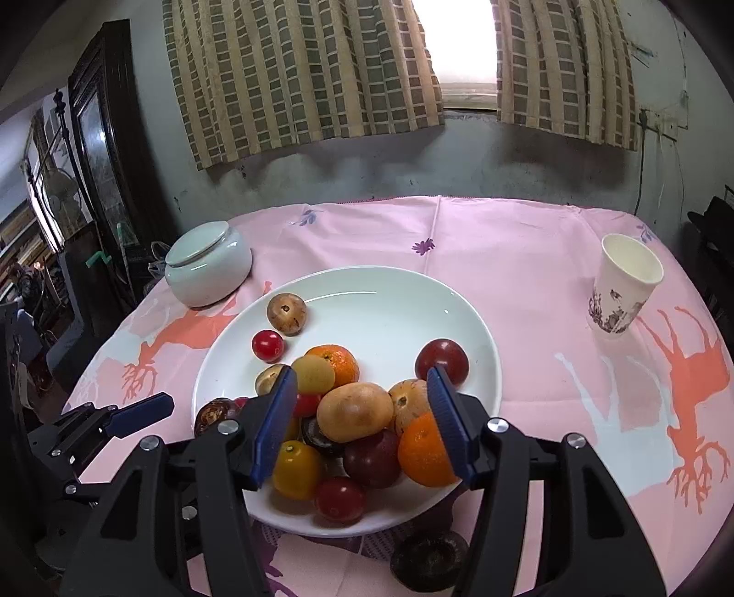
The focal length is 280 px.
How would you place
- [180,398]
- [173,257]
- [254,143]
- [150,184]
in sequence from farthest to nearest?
[150,184]
[254,143]
[173,257]
[180,398]

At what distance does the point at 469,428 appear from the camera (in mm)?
76

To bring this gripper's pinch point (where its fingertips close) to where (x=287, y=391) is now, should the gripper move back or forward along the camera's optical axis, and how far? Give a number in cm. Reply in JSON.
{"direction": "back", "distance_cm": 2.2}

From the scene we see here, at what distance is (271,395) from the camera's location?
0.097m

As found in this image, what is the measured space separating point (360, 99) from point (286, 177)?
459mm

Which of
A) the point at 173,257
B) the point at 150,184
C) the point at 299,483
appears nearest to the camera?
the point at 299,483

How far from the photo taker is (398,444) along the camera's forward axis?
142 millimetres

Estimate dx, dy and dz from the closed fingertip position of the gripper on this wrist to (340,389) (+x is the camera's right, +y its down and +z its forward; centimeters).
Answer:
(-1.4, 1.4, 2.6)

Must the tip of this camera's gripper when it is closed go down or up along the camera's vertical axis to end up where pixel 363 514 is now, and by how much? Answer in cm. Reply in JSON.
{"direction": "down", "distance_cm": 8.9}

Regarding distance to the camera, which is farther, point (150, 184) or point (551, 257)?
point (150, 184)

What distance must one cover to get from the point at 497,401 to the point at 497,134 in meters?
0.826

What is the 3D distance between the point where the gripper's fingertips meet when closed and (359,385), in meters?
0.028

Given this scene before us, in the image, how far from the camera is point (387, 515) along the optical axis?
12.4 cm

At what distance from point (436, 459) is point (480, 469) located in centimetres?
7.0

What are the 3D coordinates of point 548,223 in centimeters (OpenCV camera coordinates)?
(27.3, -11.3, 34.0)

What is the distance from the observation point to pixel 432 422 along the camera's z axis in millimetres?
137

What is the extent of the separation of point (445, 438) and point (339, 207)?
45.3 centimetres

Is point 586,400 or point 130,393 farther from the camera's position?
point 130,393

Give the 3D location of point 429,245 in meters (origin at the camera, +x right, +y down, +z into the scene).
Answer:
(0.082, -0.068, 0.344)

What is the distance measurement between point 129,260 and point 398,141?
1432 millimetres

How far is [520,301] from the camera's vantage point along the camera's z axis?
25.9cm

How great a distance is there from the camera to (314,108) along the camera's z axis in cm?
66.4

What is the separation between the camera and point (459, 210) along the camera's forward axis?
404mm

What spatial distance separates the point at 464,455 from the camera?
2.75 inches

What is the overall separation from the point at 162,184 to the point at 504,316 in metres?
1.527

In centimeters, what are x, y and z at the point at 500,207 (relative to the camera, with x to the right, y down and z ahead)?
(21.7, -14.6, 39.4)

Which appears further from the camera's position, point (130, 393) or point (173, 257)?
point (173, 257)
